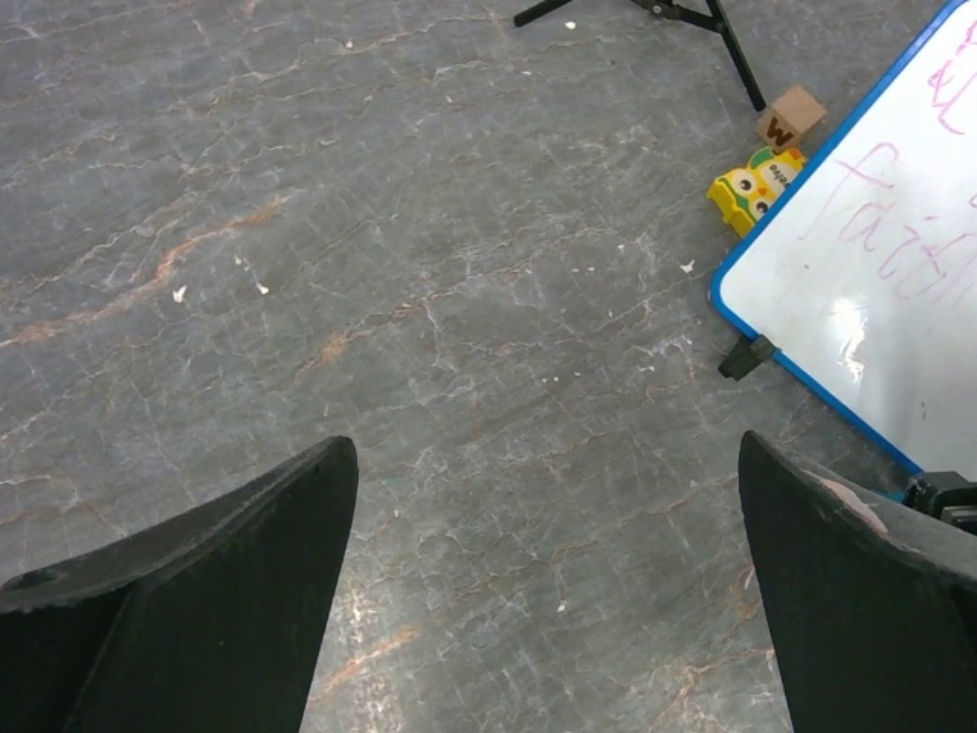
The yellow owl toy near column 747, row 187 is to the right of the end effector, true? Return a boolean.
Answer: true
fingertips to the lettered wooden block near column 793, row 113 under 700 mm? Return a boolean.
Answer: true
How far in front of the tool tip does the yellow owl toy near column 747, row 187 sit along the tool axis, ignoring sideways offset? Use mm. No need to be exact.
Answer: 289 mm
